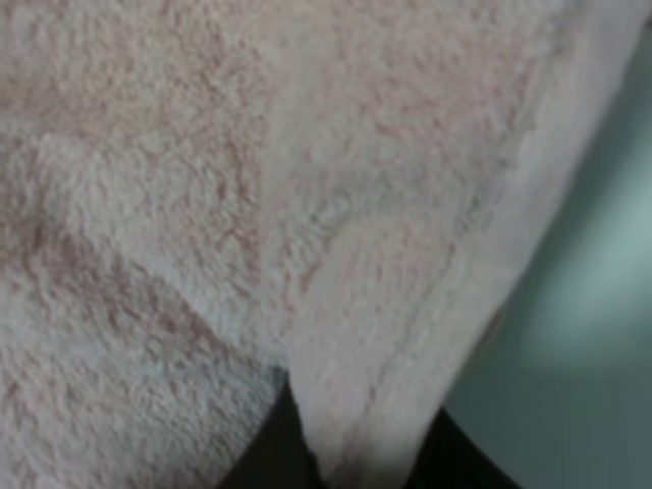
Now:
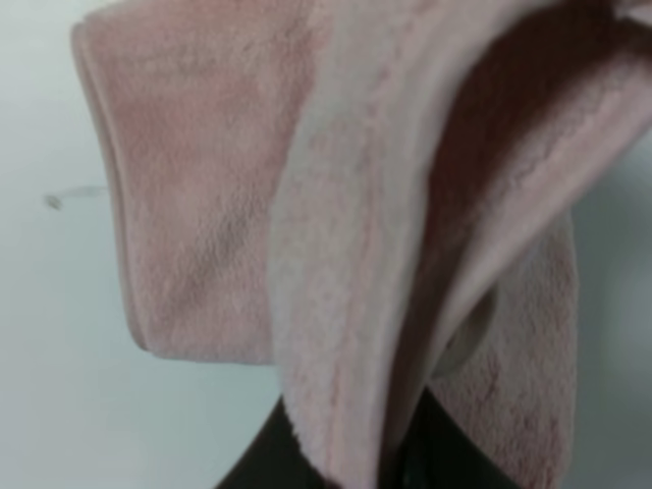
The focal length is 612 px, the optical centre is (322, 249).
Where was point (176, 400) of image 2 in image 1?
out of view
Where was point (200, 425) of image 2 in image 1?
out of view
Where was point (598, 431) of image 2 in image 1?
out of view
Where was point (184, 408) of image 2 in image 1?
out of view
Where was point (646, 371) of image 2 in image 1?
out of view
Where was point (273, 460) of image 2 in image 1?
on the gripper
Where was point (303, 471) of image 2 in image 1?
on the gripper
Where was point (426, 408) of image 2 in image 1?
on the gripper
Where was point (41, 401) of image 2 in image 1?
out of view
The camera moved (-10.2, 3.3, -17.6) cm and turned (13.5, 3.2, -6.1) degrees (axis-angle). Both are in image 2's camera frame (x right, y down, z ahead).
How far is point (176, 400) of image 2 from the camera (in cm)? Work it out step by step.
In image 1: out of view, so can't triangulate
Depth by eye ≈ 28.7 cm
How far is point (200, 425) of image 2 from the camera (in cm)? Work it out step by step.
In image 1: out of view, so can't triangulate
Depth by eye ≈ 29.1 cm
